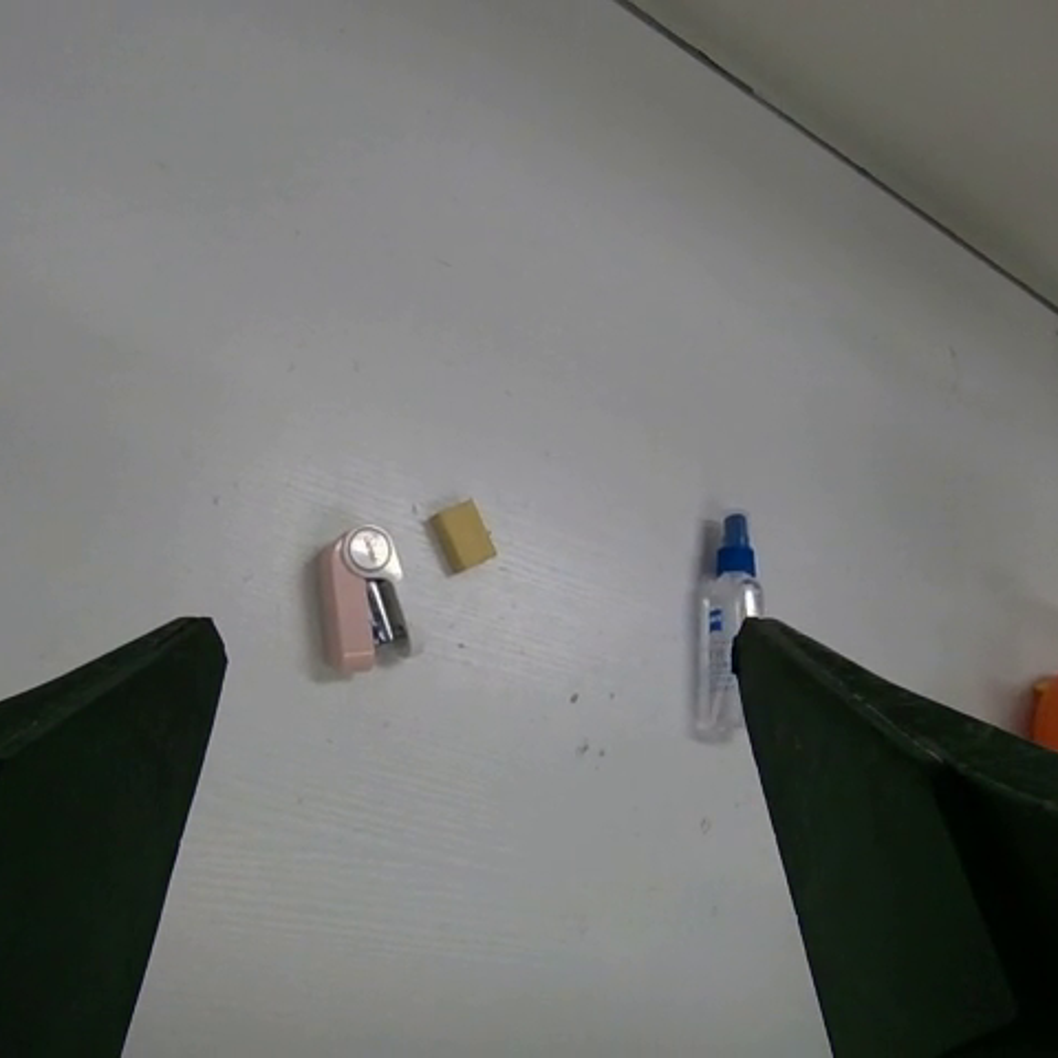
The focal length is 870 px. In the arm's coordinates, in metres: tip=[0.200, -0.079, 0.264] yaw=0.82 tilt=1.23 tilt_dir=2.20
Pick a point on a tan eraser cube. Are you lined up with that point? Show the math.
Tan eraser cube: pixel (457, 527)
Going straight down, the gripper lands at: (221, 736)
Offset right in the image ~ 0.104 m
Offset up in the image ~ 0.105 m
Image right, in the arm's axes = (cos(yaw), sin(yaw)) = (cos(0.82), sin(0.82)) = (0.682, 0.731)
Image up, in the arm's axes = (-sin(yaw), cos(yaw)) = (-0.731, 0.682)
Move = offset right * image right + offset up * image up = 0.104 * (0.682, 0.731) + 0.105 * (-0.731, 0.682) = (-0.006, 0.148) m
Goal = tip + move = (0.200, -0.079) + (-0.006, 0.148) = (0.194, 0.069) m
Length of the move = sqrt((-0.006)**2 + 0.148**2) = 0.148 m
Lined up (within 0.02 m)? 0.148 >= 0.02, so no
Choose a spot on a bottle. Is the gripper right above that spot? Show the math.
Bottle: pixel (732, 596)
Going straight down, the gripper lands at: (221, 736)
Offset right in the image ~ 0.275 m
Offset up in the image ~ 0.085 m
Image right, in the arm's axes = (cos(yaw), sin(yaw)) = (cos(0.82), sin(0.82)) = (0.682, 0.731)
Image up, in the arm's axes = (-sin(yaw), cos(yaw)) = (-0.731, 0.682)
Move = offset right * image right + offset up * image up = 0.275 * (0.682, 0.731) + 0.085 * (-0.731, 0.682) = (0.125, 0.259) m
Goal = tip + move = (0.200, -0.079) + (0.125, 0.259) = (0.325, 0.180) m
Length of the move = sqrt(0.125**2 + 0.259**2) = 0.288 m
Lined up (within 0.02 m)? 0.288 >= 0.02, so no
